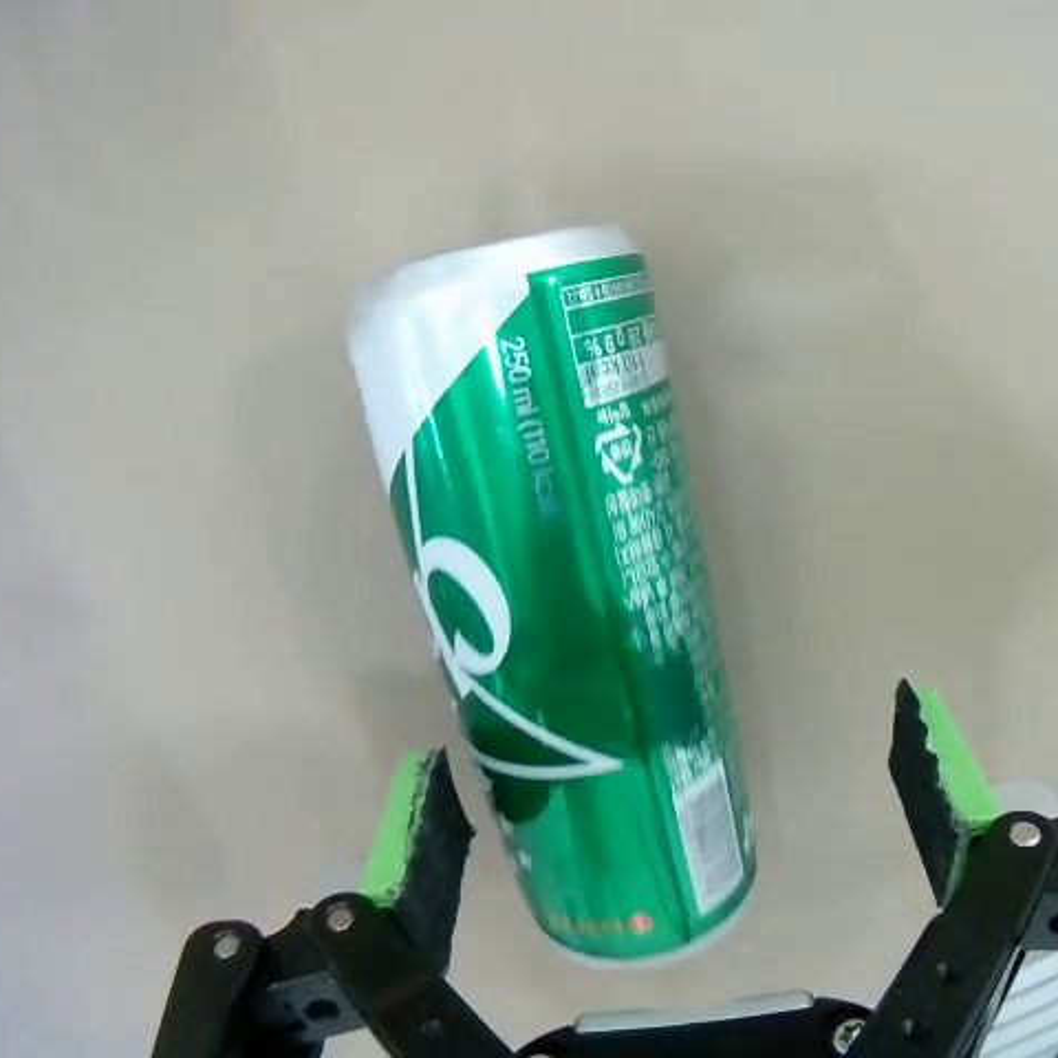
Operator: Tell me the width of the can in the real world. [millimetres] Roughly is fine. Return JSON.
Robot: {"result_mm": 46}
